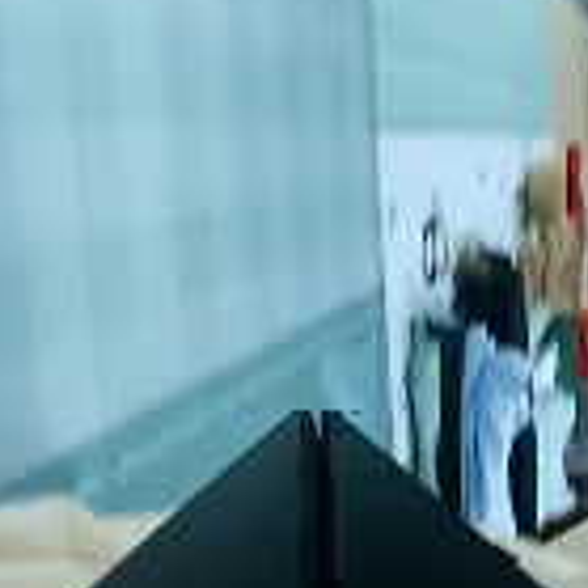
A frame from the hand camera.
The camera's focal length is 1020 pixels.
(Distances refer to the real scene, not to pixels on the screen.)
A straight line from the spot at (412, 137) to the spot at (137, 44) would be 48 cm long.
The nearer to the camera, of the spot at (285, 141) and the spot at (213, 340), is the spot at (213, 340).
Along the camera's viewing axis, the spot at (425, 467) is 86 cm out.
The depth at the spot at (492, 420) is 89 cm.
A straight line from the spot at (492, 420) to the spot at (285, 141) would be 38 cm long.
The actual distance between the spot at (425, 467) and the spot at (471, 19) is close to 56 cm.
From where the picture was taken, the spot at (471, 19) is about 116 cm away.
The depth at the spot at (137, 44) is 46 cm.
